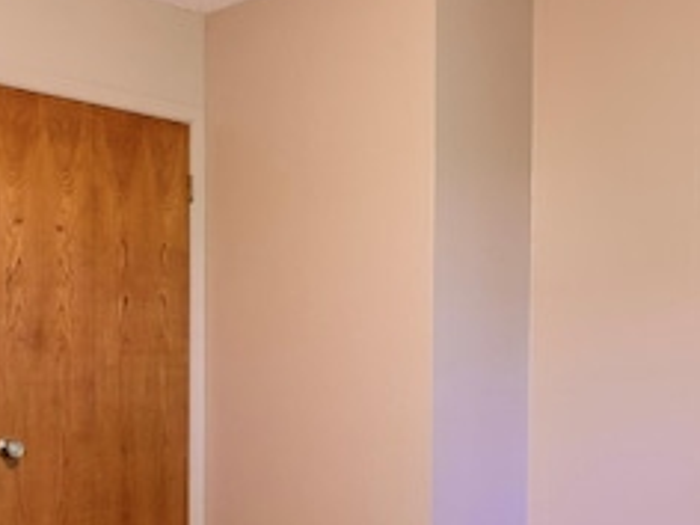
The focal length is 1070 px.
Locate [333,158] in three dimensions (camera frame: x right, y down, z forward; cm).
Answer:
(-6, -32, 347)

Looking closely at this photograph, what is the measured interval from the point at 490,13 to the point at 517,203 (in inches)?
23.0

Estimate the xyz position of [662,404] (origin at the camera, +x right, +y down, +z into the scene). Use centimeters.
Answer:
(92, 43, 327)

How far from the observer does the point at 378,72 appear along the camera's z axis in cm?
337

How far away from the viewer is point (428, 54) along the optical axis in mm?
3246

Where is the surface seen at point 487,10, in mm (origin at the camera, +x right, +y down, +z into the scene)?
(409, -757, 3471)

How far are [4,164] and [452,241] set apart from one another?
137 centimetres

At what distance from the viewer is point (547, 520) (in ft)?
11.4

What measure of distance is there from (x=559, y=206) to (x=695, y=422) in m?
0.81

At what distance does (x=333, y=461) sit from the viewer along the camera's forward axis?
3374mm

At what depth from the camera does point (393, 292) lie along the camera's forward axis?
3259 millimetres

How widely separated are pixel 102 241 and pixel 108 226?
6cm

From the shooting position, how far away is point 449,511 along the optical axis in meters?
3.18

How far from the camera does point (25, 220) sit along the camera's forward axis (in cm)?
329

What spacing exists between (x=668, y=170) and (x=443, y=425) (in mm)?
1002

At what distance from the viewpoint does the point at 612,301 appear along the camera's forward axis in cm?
341

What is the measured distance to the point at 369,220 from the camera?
335 cm

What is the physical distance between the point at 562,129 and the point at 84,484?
1.92m
